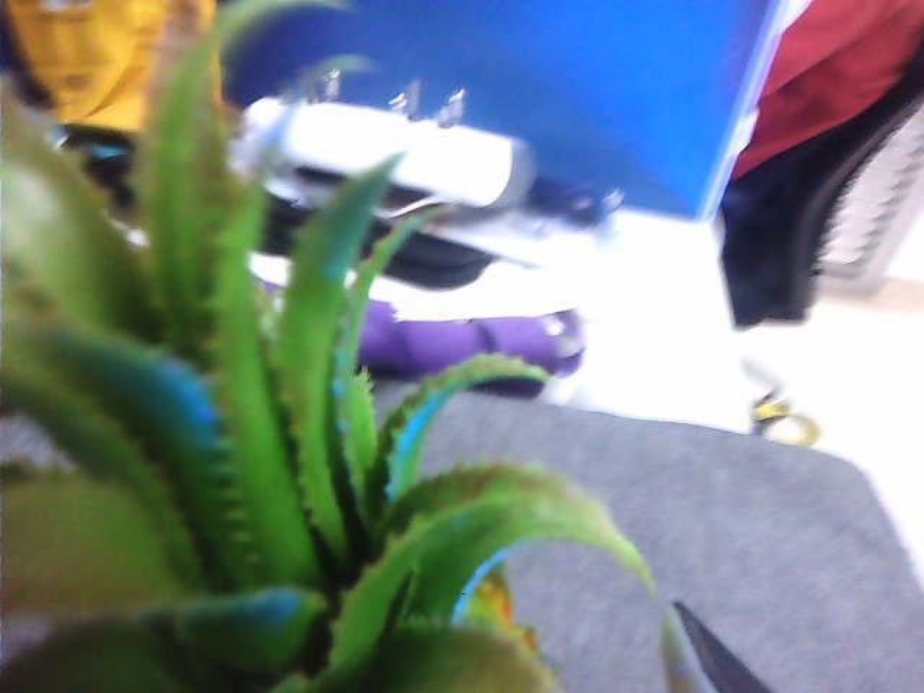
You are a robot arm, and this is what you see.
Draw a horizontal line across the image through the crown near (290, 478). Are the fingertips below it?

Yes

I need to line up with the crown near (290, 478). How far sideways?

Left 1.3 cm

